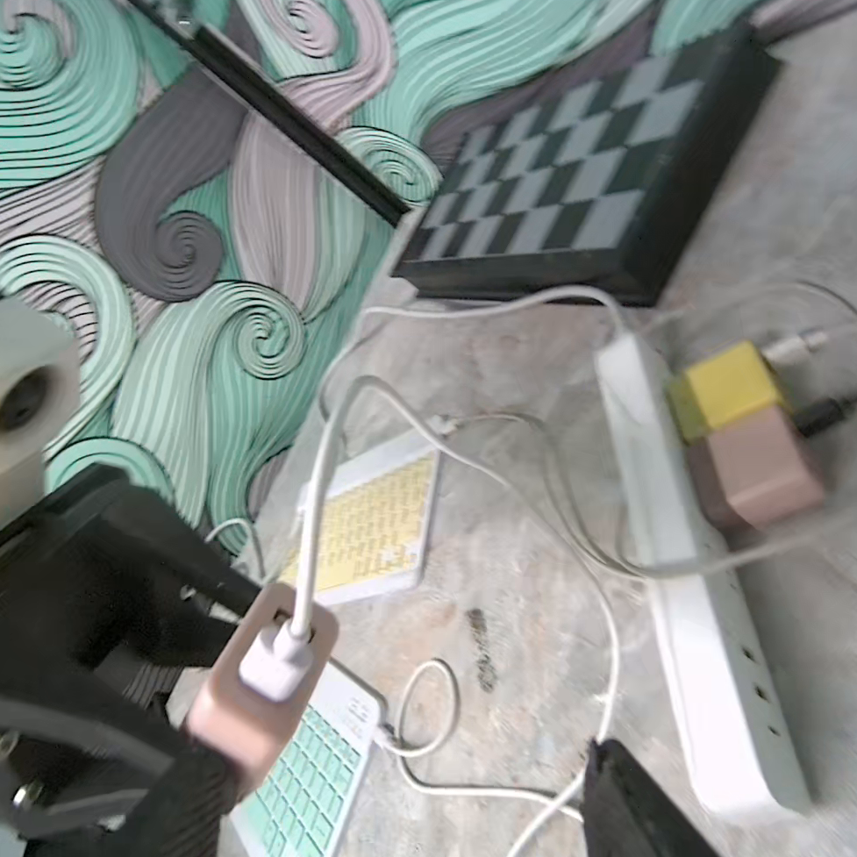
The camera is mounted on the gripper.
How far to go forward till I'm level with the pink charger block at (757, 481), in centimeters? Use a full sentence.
To be level with the pink charger block at (757, 481), the gripper must still advance 15.9 cm.
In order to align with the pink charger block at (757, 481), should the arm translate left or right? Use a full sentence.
Relative to the end effector, the pink charger block at (757, 481) falls on the right.
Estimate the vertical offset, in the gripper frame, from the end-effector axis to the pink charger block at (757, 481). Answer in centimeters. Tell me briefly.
Move the gripper 4.2 cm down.
